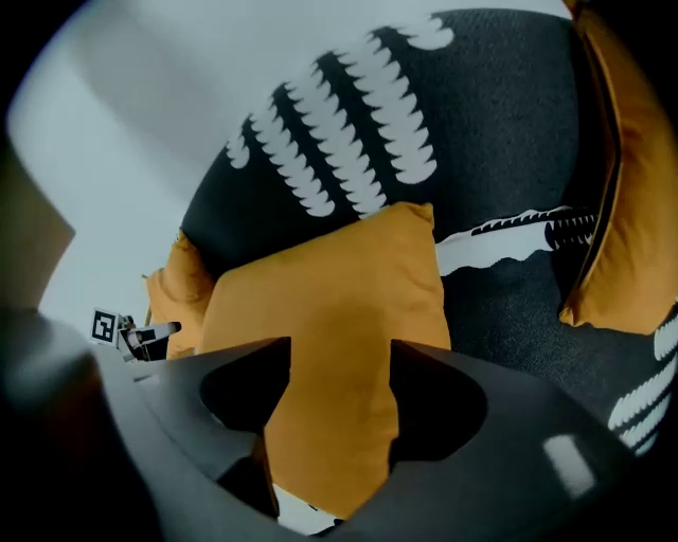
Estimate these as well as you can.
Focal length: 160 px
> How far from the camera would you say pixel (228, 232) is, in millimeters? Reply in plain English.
The depth of pixel (228, 232) is 307 millimeters.
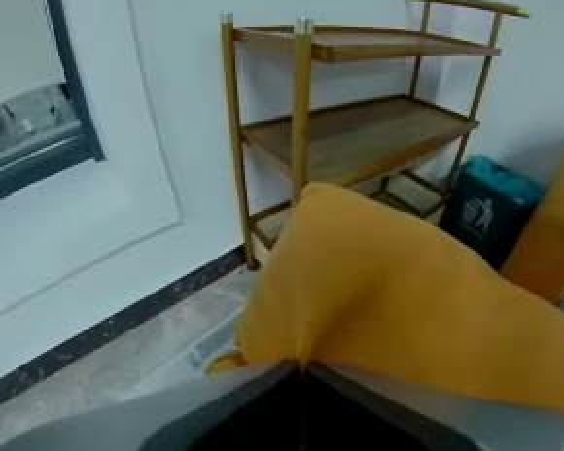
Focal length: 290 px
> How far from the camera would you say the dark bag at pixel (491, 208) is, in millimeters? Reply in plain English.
The depth of the dark bag at pixel (491, 208) is 796 millimeters.
